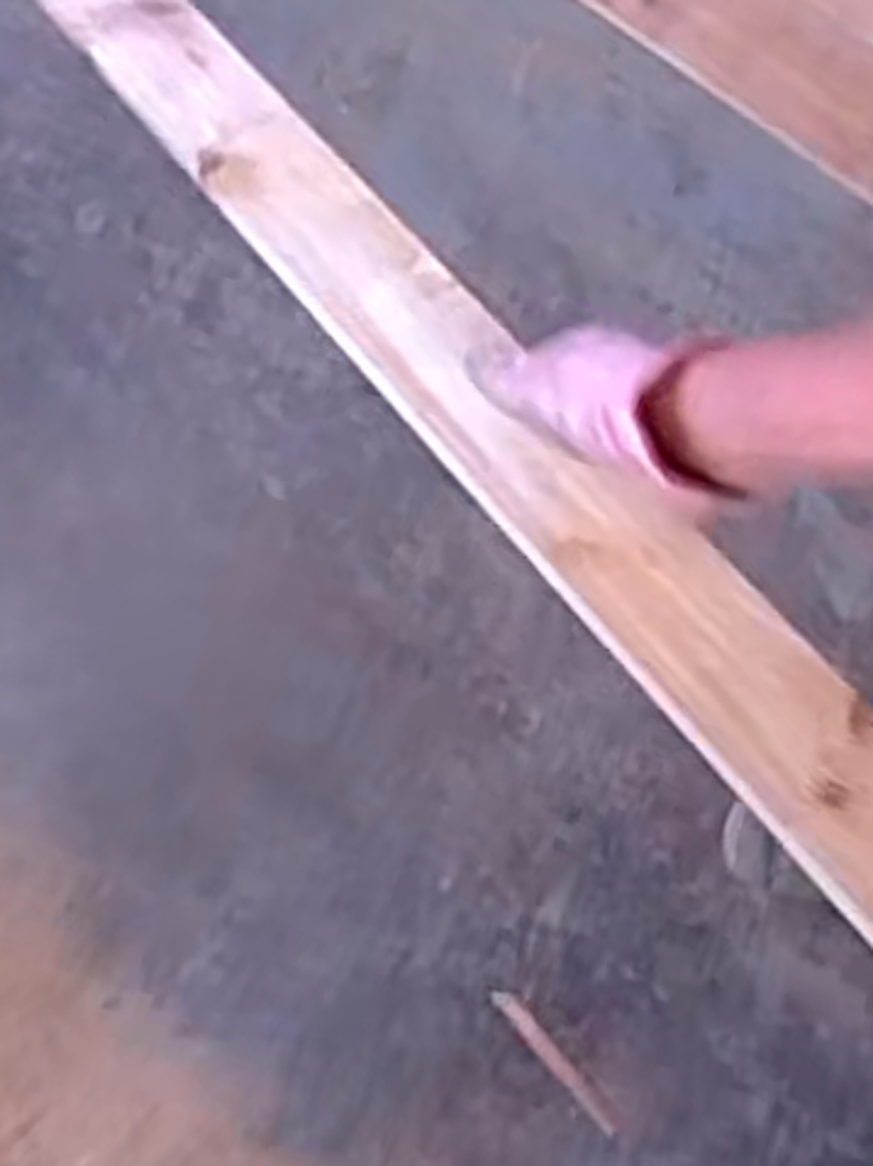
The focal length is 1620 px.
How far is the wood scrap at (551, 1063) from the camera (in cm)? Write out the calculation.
Opposite edges: (496, 990), (619, 1134)
True size ≈ 14.4 cm
Apparent size = √((619 - 496)² + (1134 - 990)²) = 189 px
Depth = focal length × true size / apparent size = 1620 × 14.4 / 189 = 123.4 cm
